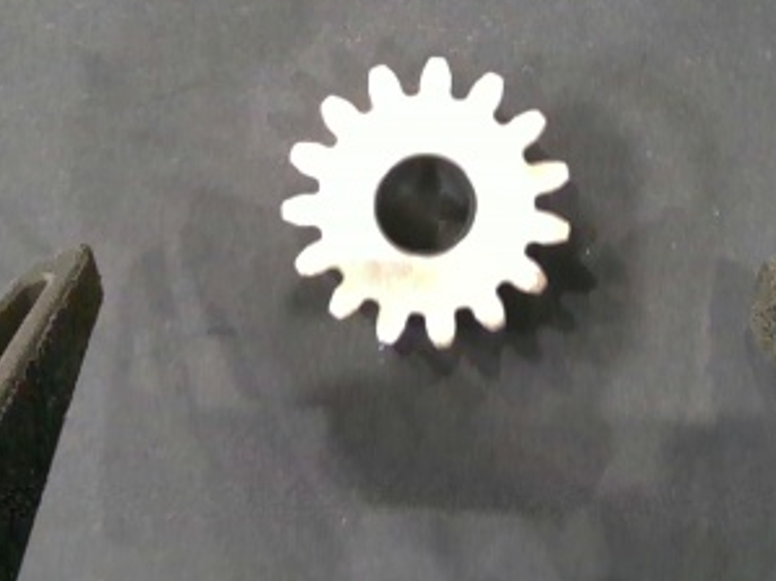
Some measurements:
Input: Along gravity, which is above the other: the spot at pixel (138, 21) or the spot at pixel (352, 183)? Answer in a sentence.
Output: It's the spot at pixel (352, 183).
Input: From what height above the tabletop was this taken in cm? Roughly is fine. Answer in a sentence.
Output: The camera is at 15 cm.
